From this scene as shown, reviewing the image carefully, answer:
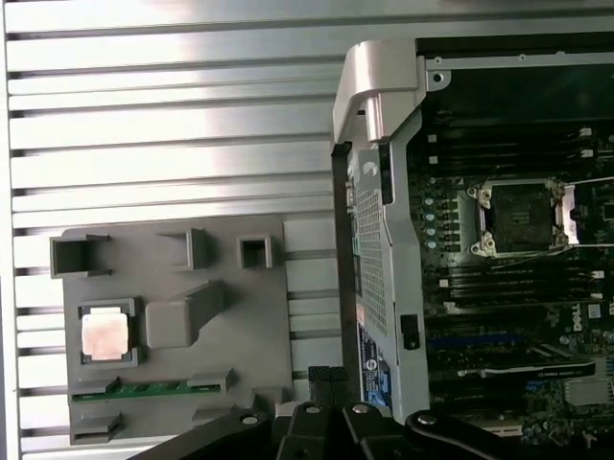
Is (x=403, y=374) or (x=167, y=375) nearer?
(x=403, y=374)

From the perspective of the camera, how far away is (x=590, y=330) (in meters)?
0.366

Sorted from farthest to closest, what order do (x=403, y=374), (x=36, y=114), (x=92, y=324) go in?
(x=36, y=114) → (x=92, y=324) → (x=403, y=374)

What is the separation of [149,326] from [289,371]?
7.07 inches

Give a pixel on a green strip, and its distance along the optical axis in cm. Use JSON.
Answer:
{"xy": [154, 389], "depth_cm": 35.3}

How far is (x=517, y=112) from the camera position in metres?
0.340

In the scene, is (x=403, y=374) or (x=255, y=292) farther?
(x=255, y=292)

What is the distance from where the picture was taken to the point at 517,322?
1.195 ft

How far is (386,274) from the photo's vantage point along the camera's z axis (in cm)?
23.0

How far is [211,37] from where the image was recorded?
0.388 m

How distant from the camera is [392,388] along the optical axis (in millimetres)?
228

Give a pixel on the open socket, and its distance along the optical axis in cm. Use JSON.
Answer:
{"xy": [523, 216], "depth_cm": 36.6}

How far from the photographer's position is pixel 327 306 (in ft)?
1.255

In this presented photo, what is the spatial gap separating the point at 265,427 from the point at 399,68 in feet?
0.648

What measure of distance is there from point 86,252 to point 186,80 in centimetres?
20.0

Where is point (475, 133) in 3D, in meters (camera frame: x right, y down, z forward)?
(0.165, -0.097, 0.367)

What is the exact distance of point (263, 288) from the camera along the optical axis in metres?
0.376

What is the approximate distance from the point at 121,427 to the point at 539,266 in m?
0.435

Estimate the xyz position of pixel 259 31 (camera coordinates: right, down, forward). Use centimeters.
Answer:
(-4.7, -20.9, 38.9)
